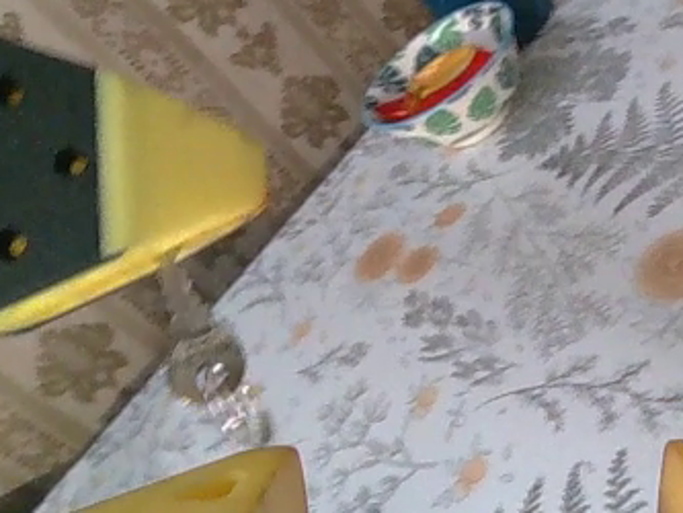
proximity winner the spot at (640, 60) vs the spot at (444, 1): the spot at (640, 60)
the spot at (394, 372) depth value: 43.7 centimeters
the spot at (554, 386) distance from lens: 35.4 centimeters
range the spot at (640, 60) to the spot at (513, 444): 25.9 centimeters
distance from camera to the spot at (62, 327): 67.4 centimeters
point-to-point distance the spot at (394, 372)–the spot at (400, 296): 5.7 centimeters
